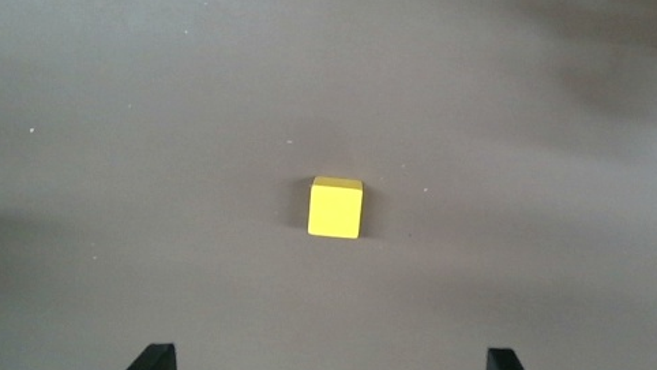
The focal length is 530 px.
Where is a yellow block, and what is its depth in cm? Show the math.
Location: (335, 197)
Opposite edges: (309, 205), (360, 209)
Span in pixels = sqrt((360 - 309)^2 + (209 - 205)^2) = 51 px
True span ≈ 4.9 cm
Depth = focal length * true span / span in pixels = 530 * 4.9 / 51 = 50.9 cm
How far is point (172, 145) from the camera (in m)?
0.55
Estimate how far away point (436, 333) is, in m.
0.59
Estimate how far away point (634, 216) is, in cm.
57.5
